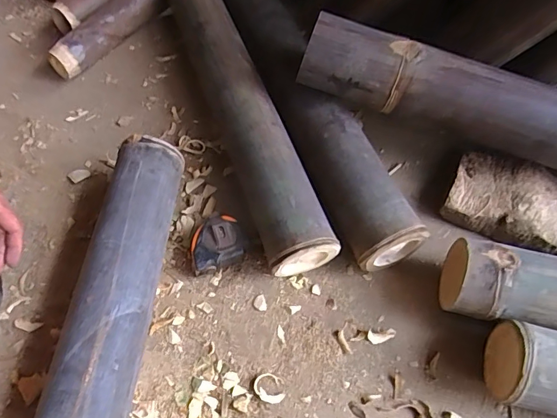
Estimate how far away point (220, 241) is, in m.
0.50
